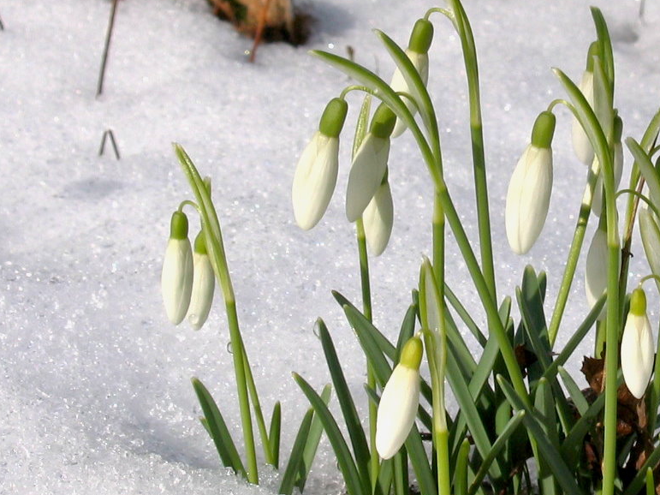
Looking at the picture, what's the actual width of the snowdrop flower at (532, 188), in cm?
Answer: 0.8
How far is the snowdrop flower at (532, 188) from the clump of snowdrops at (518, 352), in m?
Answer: 0.061
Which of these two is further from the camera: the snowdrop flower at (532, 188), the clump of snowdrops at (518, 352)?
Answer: clump of snowdrops
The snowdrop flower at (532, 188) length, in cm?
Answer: 2.6
